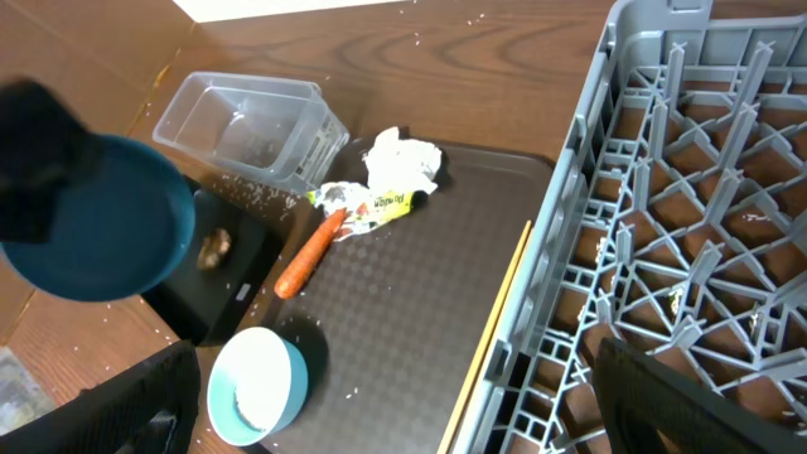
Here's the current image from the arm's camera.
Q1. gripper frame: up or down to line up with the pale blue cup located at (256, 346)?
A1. Down

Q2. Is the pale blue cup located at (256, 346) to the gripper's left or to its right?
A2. Left

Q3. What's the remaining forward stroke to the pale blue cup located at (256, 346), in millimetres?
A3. 299 millimetres

